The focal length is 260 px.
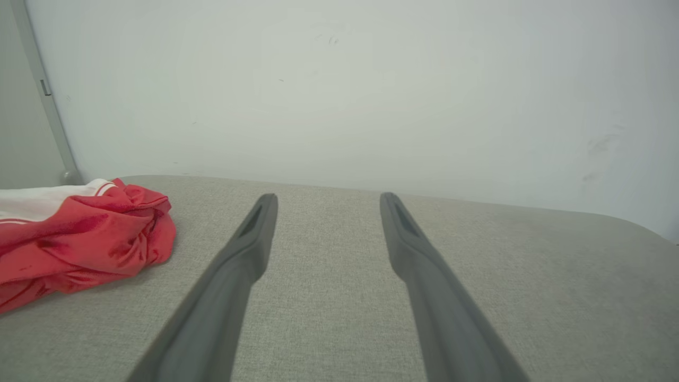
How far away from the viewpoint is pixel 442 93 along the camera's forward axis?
607 mm

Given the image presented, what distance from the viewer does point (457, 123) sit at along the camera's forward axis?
0.638 m

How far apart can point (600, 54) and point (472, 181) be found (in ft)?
1.359

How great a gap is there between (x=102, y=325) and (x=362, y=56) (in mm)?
594

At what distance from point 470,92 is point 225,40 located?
56.3 centimetres

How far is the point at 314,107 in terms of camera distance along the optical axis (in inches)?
24.21

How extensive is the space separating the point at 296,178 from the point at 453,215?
402 mm

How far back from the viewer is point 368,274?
290mm

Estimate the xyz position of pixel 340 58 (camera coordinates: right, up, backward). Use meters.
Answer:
(0.004, 0.272, -0.572)

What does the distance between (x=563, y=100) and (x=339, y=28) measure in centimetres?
57.2

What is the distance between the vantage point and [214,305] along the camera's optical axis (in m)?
0.062

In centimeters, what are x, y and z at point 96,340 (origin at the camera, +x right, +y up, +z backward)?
(-19.4, -12.7, -19.6)

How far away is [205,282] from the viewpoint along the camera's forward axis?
0.221 ft

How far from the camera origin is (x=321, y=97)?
606 millimetres

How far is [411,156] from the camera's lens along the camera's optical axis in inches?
26.41

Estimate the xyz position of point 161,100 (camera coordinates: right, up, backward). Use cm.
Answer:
(-41.6, 19.2, -60.2)

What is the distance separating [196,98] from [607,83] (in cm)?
99.7

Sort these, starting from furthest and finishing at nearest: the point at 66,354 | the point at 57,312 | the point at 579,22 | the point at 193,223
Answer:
the point at 579,22 → the point at 193,223 → the point at 57,312 → the point at 66,354

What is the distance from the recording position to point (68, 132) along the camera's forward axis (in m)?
0.633

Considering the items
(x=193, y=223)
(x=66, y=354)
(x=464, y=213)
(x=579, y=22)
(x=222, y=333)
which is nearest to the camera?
(x=222, y=333)

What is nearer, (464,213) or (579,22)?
(464,213)

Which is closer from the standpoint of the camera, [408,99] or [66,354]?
[66,354]

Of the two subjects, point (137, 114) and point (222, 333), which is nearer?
point (222, 333)
